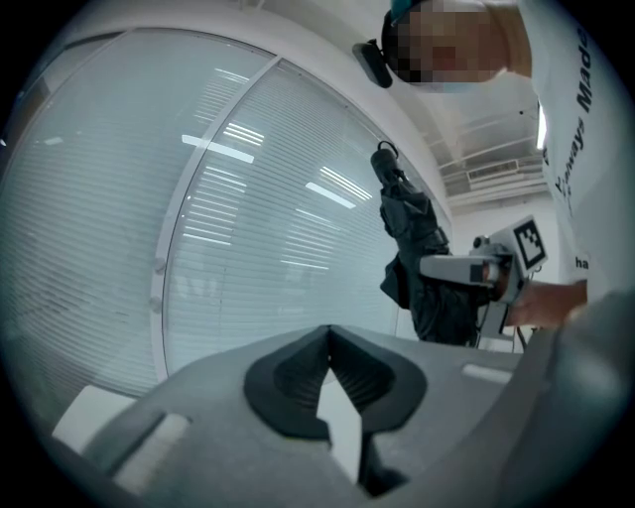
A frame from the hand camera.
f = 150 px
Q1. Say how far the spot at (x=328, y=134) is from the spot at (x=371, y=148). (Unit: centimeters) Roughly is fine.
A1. 44

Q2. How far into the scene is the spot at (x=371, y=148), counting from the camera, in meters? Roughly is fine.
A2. 1.03

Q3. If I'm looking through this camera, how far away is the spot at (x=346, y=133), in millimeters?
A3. 888

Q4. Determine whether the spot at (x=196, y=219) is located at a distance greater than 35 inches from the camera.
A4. No.

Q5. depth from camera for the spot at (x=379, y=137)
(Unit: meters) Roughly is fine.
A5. 1.12

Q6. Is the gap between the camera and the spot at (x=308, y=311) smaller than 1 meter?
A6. Yes.

